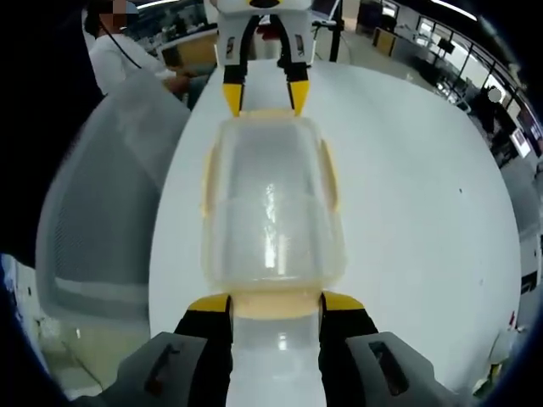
**From this vantage point, how far off is point (386, 134)? Roughly is fine.**
I'd say 11 in.

**Given 3.9 in, is point (346, 231) nearer the camera than that?**
no

**Say how far point (327, 142) is from point (411, 126). Roughly is fine.**
Best guess: 10 in.

**closer to camera: point (371, 229) or point (411, 126)?**
Looks like point (371, 229).

